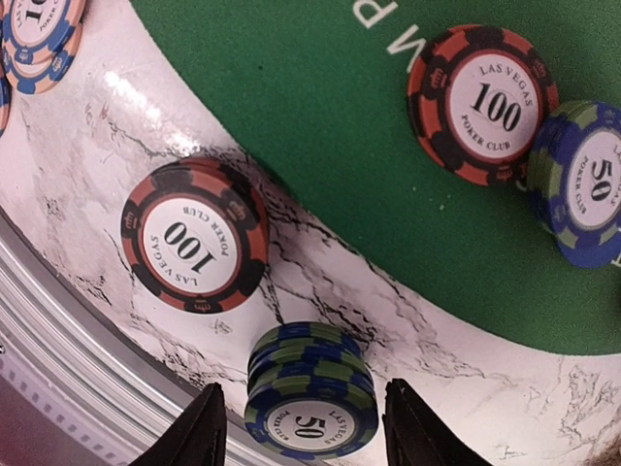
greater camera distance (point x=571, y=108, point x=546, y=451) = point x=546, y=451
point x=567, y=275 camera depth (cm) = 8.9
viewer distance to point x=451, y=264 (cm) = 9.0
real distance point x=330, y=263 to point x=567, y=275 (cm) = 8.3
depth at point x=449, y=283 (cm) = 9.3
